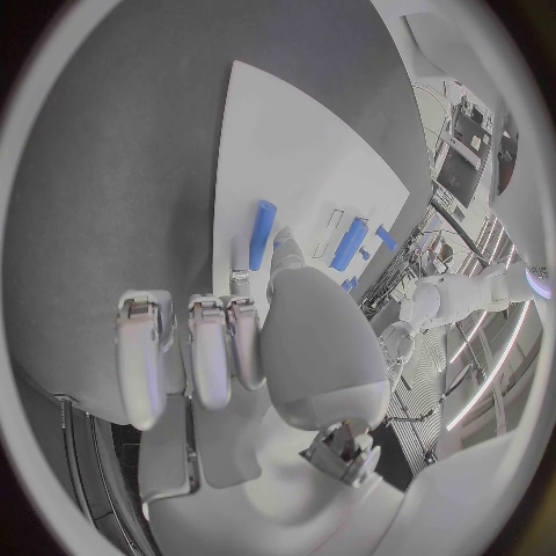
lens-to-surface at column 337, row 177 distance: 5.4 inches.
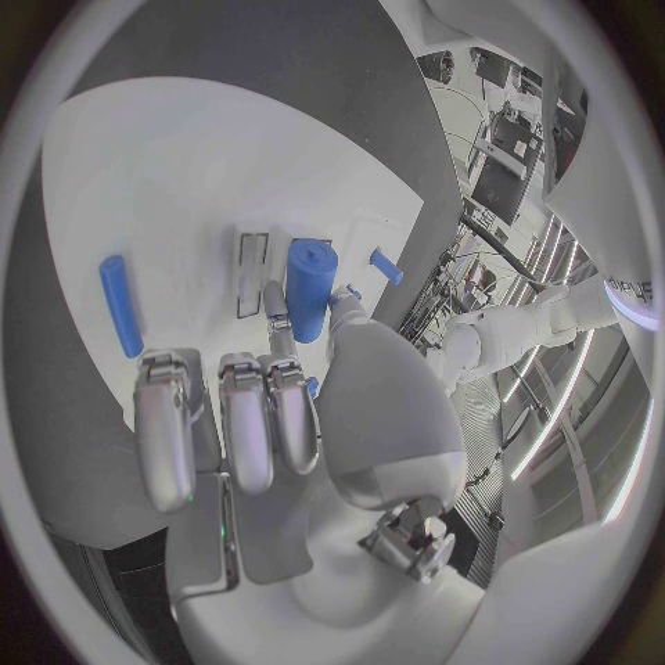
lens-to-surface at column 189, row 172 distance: 2.7 inches.
